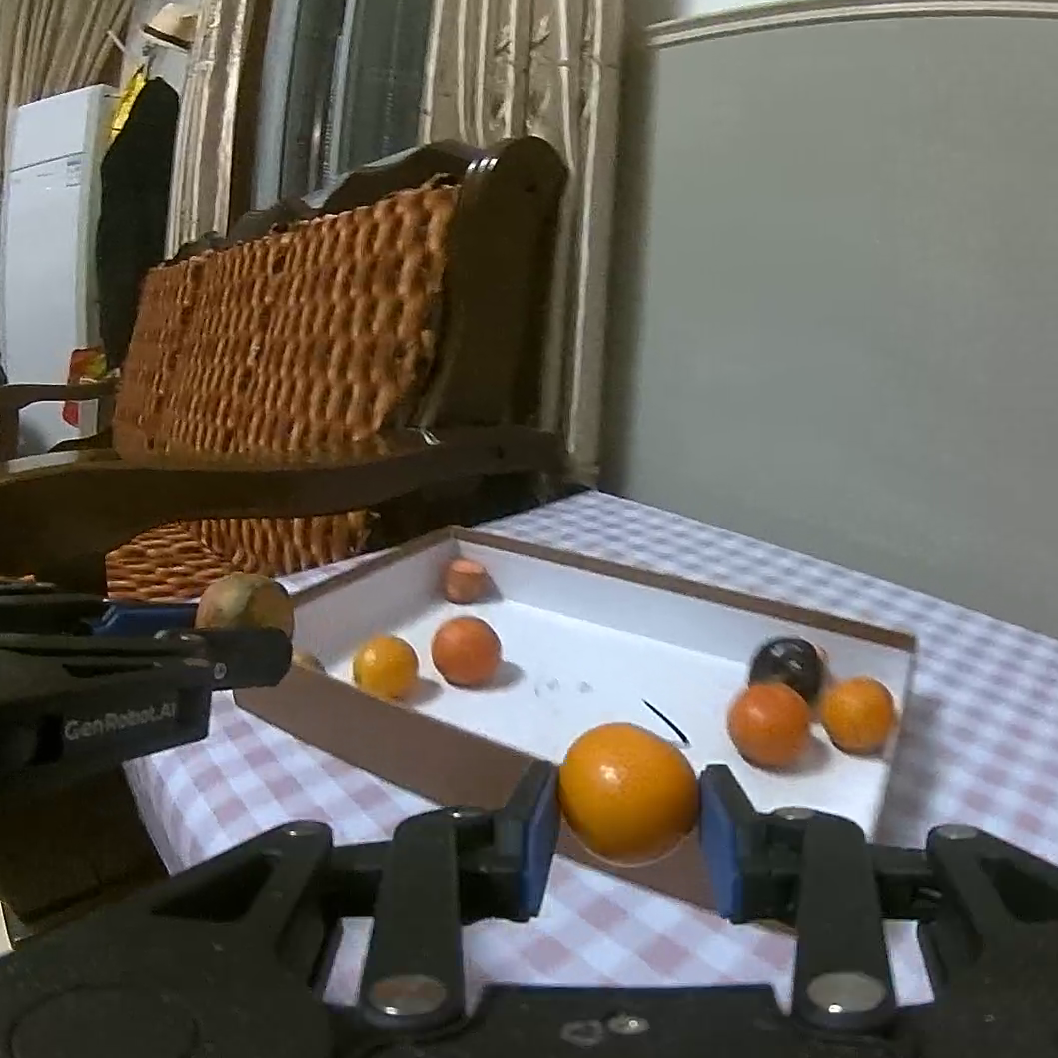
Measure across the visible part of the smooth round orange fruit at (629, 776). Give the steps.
Actual span ≈ 2.7 cm
Endpoints: (629, 724), (629, 864)
Span in the image = 864 - 724 = 140 px
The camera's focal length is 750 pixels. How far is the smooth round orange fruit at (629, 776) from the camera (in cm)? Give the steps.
Depth = focal length × actual span / span in the image = 750 × 2.7 / 140 = 14.5 cm
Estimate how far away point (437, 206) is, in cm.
72.6
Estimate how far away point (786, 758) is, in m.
0.352
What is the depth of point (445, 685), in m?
0.412
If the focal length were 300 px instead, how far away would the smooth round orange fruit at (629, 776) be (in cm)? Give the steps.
Depth = focal length × actual span / span in the image = 300 × 2.7 / 140 = 5.8 cm
